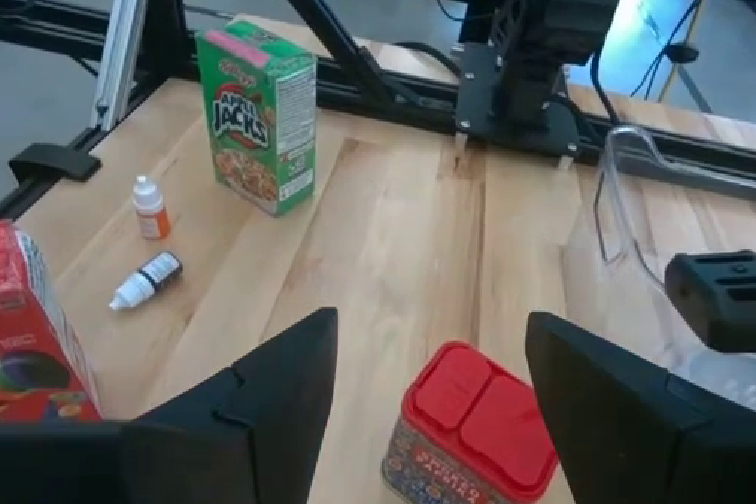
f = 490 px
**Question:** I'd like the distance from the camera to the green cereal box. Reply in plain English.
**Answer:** The camera is separated from the green cereal box by 30.2 cm.

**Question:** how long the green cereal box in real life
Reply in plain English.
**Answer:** The object referred to as the green cereal box is roughly 12.7 cm long.

